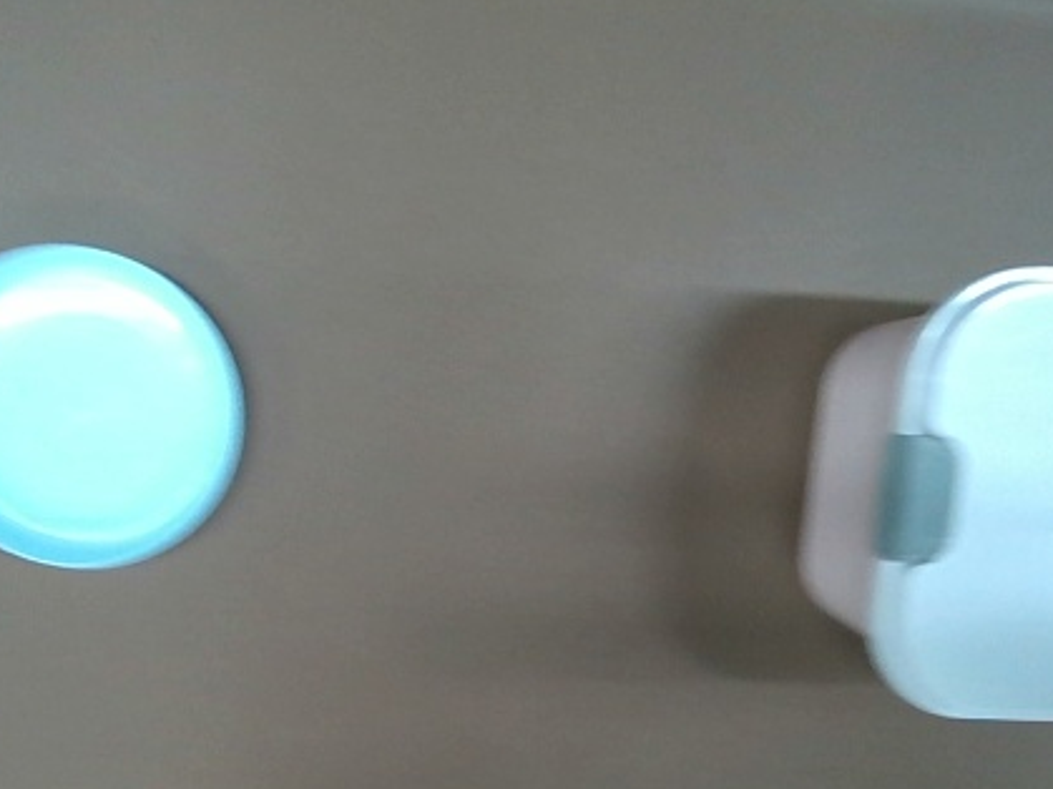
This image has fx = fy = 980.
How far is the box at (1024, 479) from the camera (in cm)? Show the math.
Physical span ≈ 23.9 cm
Edge pixels: (1024, 267), (1024, 719)
Apparent span = 719 - 267 = 452 px
Depth = focal length · physical span / apparent span = 980 · 23.9 / 452 = 51.8 cm
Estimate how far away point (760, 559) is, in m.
0.65
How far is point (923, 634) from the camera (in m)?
0.51
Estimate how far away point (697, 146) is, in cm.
59.6
